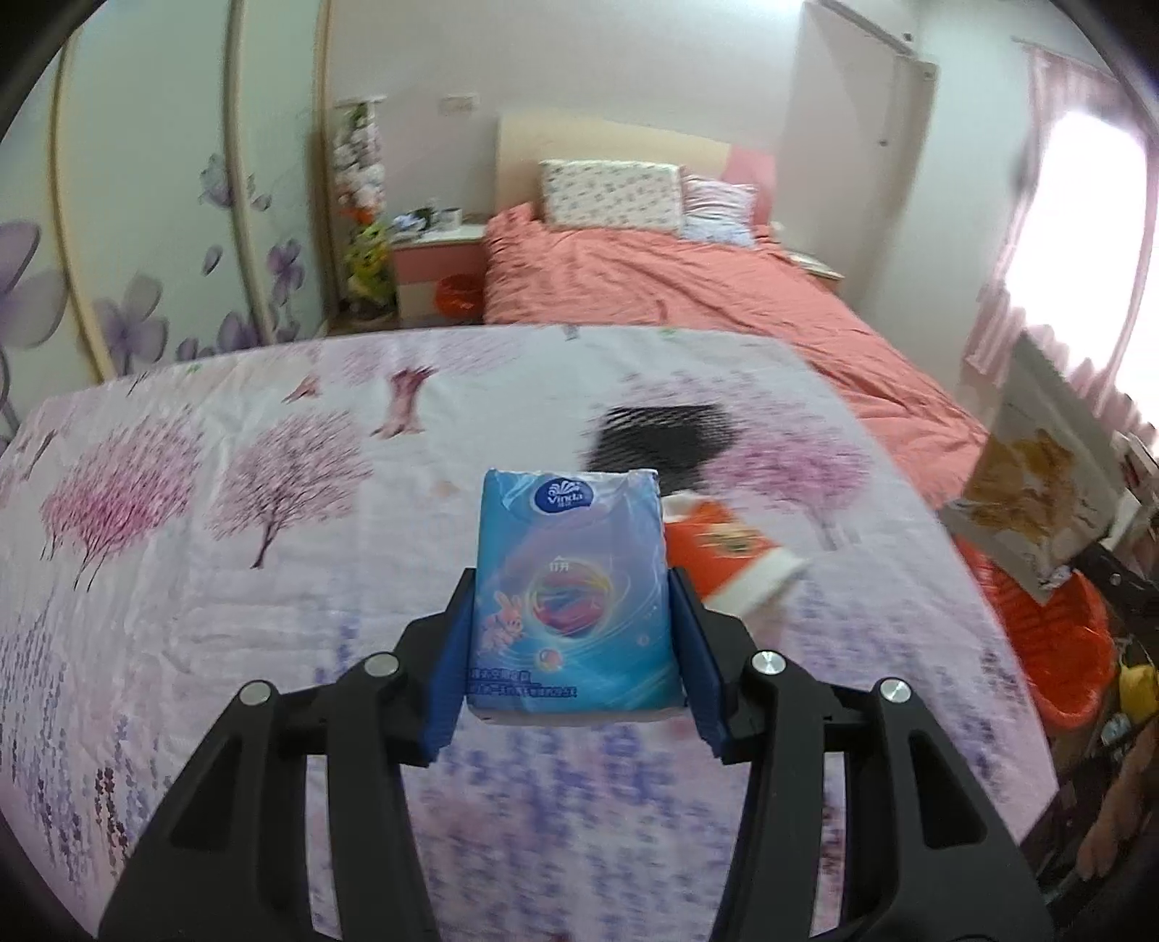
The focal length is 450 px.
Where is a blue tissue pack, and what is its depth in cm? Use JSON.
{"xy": [573, 622], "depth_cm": 10.1}
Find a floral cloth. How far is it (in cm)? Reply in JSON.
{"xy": [227, 521], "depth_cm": 22.9}
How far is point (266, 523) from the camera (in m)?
0.234
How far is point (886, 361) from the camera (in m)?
1.190
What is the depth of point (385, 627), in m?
0.200
